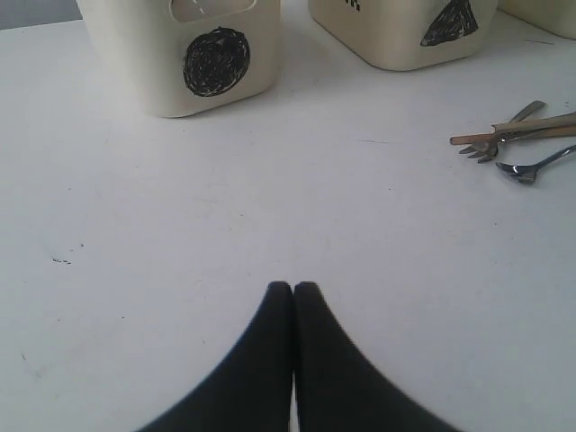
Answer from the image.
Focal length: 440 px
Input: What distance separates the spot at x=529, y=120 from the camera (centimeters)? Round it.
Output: 41cm
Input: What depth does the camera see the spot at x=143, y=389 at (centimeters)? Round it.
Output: 24cm
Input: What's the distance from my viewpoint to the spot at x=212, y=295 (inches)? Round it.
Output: 11in
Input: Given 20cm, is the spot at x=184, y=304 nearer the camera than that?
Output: Nope
